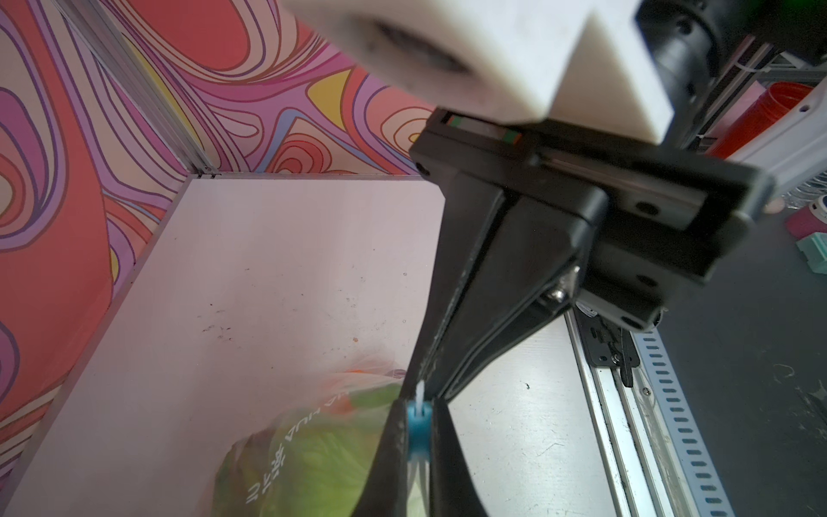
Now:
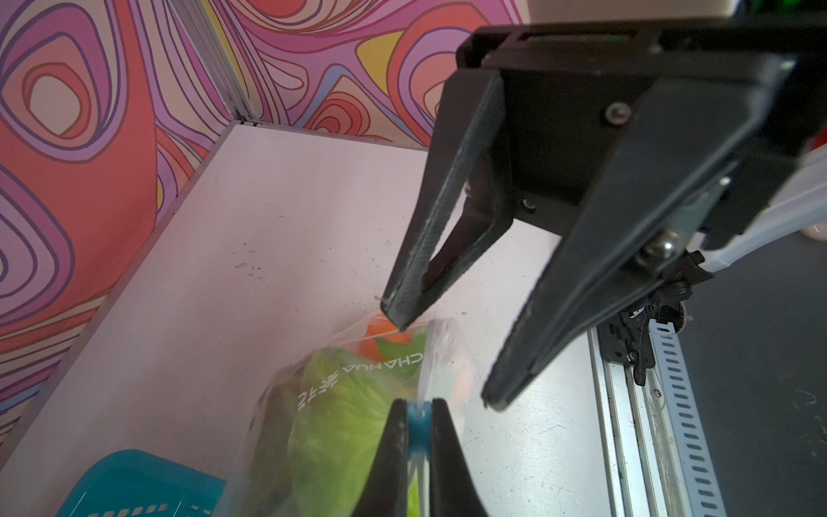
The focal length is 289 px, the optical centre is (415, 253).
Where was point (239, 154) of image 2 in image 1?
[199, 209]
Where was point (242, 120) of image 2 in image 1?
[199, 174]
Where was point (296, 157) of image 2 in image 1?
[259, 204]
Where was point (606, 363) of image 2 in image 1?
[593, 369]
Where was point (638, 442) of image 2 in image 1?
[636, 446]
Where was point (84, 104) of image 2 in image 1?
[16, 186]
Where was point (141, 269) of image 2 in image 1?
[98, 350]
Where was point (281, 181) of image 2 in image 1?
[245, 231]
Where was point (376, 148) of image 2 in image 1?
[340, 184]
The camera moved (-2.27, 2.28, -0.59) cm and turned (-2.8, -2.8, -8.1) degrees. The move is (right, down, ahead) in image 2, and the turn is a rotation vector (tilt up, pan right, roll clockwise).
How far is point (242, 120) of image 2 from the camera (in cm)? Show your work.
Same point in image 1: (199, 174)
Lens distortion: small, but non-square pixels can throw off triangulation
Depth ≈ 66.0 cm
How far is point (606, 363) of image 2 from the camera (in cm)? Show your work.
Same point in image 1: (593, 369)
Lens distortion: small
Corrected for the turn = (593, 369) rotated by (2.8, 2.8, 8.1) degrees = (592, 381)
Disparity in y = 381 − 363 = 18 px
Pixels from centre = 381 − 253 = 128 px
Depth = (focal length × move down − pixels from centre × move ahead) ÷ disparity = (289 × 2.28 − 128 × (-0.59)) ÷ 18 = (658.92 − (-75.52)) ÷ 18 = 734.44 ÷ 18 = 40.8 cm
